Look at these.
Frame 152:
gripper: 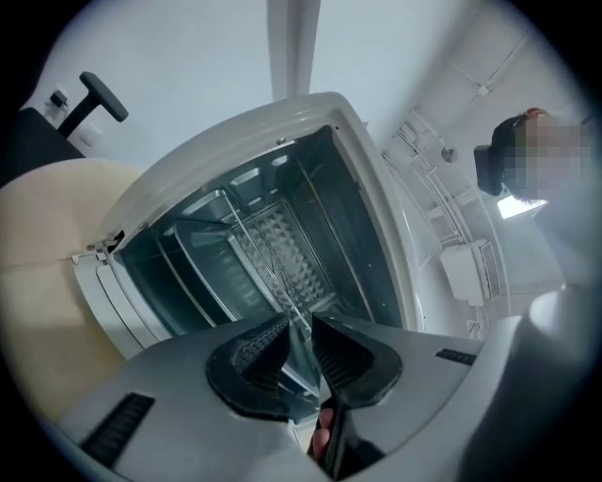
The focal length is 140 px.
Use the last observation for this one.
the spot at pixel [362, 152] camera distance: 10 cm.
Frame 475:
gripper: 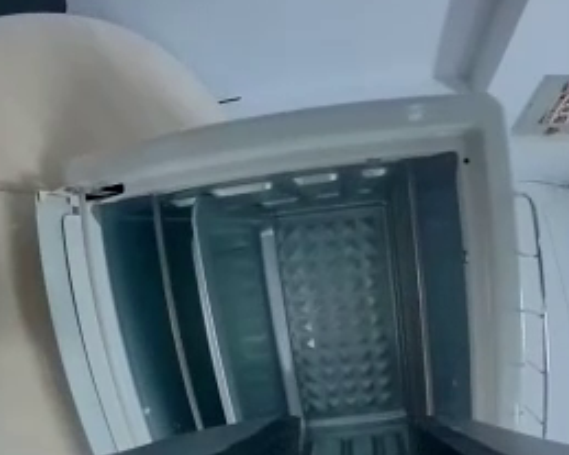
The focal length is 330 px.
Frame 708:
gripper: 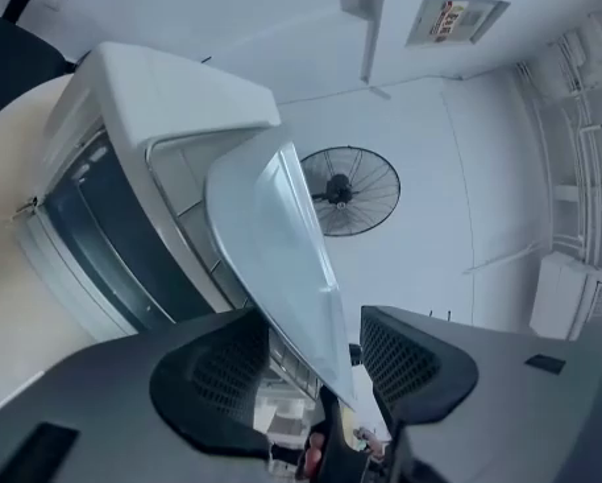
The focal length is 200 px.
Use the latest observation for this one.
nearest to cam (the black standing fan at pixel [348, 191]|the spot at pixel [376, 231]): The black standing fan at pixel [348, 191].
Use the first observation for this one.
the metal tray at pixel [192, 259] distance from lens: 10 cm.
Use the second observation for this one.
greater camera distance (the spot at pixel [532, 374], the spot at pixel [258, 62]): The spot at pixel [532, 374].
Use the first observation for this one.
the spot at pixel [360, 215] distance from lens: 13 cm.
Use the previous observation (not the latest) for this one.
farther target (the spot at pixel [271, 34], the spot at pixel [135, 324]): The spot at pixel [271, 34].
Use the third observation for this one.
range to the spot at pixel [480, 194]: 133 cm.
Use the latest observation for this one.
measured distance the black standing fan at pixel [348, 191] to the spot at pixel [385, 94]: 92 cm.
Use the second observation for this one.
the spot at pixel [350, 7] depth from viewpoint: 92 cm.
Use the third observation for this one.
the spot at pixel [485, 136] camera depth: 116 cm.
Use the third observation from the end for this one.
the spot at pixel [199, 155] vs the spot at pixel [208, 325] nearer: The spot at pixel [199, 155].
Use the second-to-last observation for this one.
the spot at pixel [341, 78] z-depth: 121 cm.
